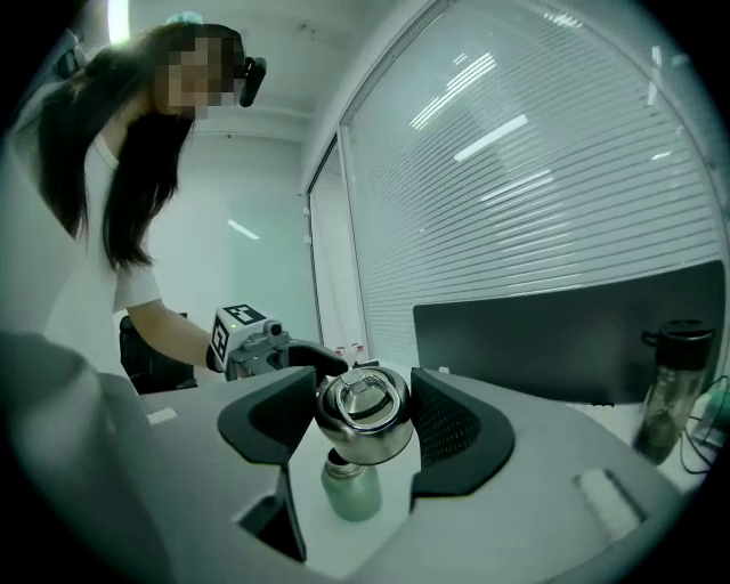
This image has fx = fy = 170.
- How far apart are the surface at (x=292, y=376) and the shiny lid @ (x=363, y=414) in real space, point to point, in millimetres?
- 39 mm
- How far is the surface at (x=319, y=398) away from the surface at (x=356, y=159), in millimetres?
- 1122 mm
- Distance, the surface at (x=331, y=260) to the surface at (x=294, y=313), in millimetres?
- 667 mm
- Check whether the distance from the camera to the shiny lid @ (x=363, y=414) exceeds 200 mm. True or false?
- false
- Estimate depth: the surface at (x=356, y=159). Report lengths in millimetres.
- 869 mm
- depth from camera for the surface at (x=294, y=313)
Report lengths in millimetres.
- 1586 mm
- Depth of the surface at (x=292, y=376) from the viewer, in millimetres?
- 73 mm
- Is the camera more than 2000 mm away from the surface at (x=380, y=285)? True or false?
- false
